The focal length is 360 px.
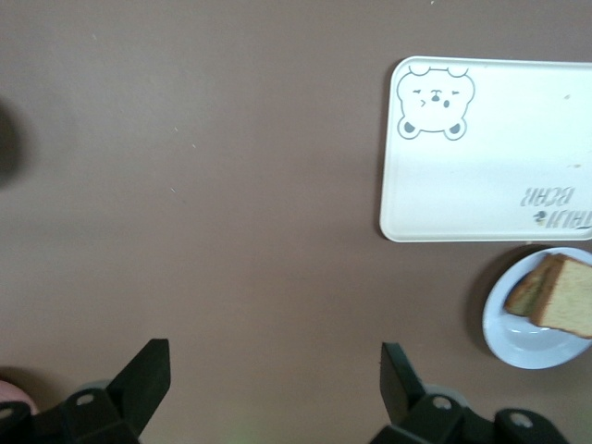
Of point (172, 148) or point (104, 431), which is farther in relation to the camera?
point (172, 148)

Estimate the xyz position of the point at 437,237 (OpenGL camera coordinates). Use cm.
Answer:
(21.9, -1.8, -56.6)

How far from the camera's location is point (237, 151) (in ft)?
1.675

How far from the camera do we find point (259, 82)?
19.30 inches

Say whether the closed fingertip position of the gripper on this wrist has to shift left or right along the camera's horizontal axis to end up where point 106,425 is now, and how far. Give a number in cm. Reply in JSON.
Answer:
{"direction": "left", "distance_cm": 3.7}

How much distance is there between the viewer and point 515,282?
0.572 meters

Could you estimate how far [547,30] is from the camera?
0.504 meters

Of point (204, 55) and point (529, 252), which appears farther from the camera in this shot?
point (529, 252)

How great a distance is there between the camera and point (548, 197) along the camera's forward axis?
22.30 inches

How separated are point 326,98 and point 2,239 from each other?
507 mm

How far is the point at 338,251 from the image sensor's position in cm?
56.1

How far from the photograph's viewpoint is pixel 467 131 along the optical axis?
529mm

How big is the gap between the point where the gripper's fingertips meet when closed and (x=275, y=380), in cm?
48.9

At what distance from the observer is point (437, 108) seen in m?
0.517

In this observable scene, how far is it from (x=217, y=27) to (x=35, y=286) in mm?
461

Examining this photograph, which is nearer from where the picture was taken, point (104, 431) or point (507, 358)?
point (104, 431)

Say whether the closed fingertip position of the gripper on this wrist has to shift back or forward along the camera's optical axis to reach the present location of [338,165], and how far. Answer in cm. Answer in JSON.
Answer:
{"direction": "forward", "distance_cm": 36.3}

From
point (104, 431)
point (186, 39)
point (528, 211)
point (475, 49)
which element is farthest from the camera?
point (528, 211)

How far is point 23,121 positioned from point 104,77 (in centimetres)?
12.6

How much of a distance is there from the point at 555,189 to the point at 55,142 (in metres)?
0.746

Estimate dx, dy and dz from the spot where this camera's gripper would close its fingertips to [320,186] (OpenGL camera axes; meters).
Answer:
(0.042, 0.121, -0.369)

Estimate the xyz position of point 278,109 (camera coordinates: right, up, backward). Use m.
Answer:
(-0.028, 0.163, -0.501)

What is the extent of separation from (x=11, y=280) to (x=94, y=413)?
0.570 metres

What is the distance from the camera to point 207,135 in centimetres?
50.2

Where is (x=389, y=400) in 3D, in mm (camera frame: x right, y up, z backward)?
(35, -66, -136)

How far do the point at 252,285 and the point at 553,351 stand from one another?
52.9 cm

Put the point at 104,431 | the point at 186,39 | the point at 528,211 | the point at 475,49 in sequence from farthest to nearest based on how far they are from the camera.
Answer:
the point at 528,211 > the point at 475,49 > the point at 186,39 > the point at 104,431
